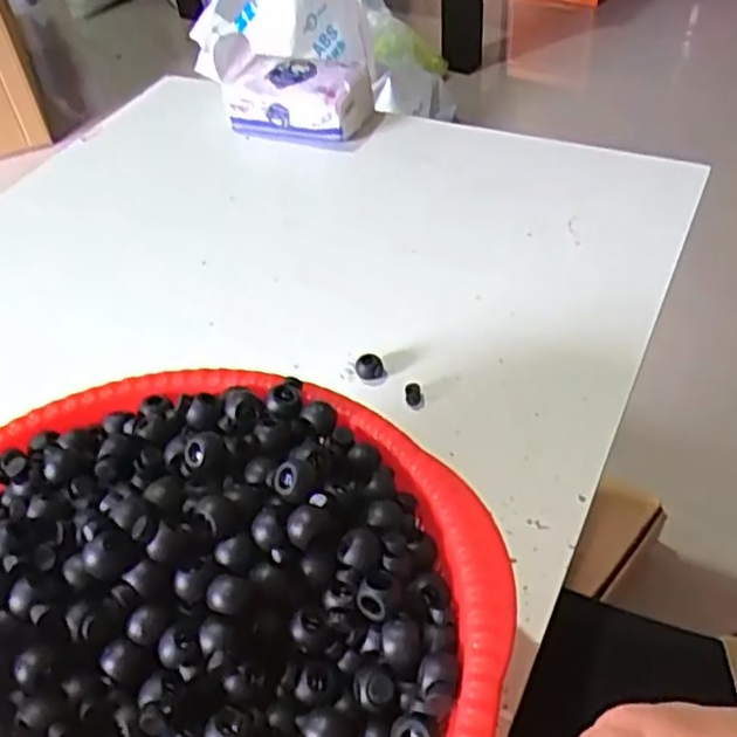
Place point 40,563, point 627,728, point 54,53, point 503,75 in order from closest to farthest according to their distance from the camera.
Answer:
point 627,728
point 40,563
point 503,75
point 54,53

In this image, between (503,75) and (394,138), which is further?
(503,75)

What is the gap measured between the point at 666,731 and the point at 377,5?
1.944 metres

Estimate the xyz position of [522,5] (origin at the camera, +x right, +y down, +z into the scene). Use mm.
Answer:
(430, -1015, 2133)

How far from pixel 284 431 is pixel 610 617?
21.8 cm

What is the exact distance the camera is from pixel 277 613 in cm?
26.5

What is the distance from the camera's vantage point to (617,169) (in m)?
0.593

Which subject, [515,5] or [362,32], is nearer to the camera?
[362,32]

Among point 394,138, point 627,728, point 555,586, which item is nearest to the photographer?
point 627,728

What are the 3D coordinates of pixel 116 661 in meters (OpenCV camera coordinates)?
(-0.084, 0.097, 0.253)

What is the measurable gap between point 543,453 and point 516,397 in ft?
0.133

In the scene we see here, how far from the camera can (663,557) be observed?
0.899 meters

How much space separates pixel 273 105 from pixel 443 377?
308 mm

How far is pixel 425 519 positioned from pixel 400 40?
5.515 ft

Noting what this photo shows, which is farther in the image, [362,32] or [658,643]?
[362,32]

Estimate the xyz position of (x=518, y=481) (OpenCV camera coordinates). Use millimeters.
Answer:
(76, 57, 388)

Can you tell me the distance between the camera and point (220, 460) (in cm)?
29.3

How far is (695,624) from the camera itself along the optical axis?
87.5 centimetres

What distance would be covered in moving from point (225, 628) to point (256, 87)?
486mm

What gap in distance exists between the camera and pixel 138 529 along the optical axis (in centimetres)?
26.1

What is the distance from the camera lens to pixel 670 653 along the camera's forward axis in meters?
0.390

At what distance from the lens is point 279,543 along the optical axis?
267 mm

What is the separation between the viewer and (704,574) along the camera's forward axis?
886 mm
